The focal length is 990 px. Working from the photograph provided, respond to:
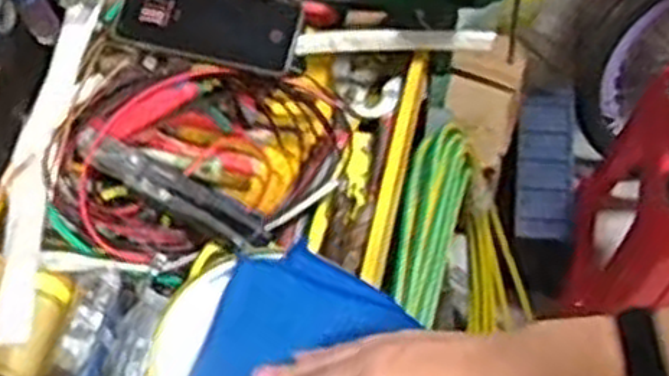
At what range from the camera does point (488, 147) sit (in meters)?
1.46

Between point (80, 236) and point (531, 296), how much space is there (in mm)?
874

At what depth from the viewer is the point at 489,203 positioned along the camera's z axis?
55.97 inches

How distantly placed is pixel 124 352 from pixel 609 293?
926mm

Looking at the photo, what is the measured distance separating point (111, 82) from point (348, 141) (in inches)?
8.71

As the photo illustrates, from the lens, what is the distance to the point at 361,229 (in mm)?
862

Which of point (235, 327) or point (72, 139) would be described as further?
point (72, 139)

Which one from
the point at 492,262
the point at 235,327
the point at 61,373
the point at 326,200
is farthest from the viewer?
the point at 492,262

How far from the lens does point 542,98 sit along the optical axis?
59.40 inches

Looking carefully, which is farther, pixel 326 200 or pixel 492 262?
pixel 492 262

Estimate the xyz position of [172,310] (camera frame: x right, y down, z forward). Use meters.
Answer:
(-0.102, 0.077, 0.620)

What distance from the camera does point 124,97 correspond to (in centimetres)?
88.8

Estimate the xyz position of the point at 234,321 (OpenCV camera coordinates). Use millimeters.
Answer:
(-61, 81, 602)

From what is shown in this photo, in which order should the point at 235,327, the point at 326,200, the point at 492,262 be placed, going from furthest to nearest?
1. the point at 492,262
2. the point at 326,200
3. the point at 235,327

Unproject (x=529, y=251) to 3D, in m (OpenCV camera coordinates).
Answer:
(0.285, 0.093, 1.457)

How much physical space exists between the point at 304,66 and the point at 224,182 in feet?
0.47

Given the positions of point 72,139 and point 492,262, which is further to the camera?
point 492,262

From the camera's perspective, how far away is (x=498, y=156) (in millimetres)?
1464

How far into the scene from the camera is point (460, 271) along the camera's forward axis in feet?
5.24

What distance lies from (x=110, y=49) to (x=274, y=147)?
17.6 cm

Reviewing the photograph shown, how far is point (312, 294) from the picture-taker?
0.61 meters

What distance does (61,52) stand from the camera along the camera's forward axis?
0.90m

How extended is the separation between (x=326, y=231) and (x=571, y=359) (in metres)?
0.39
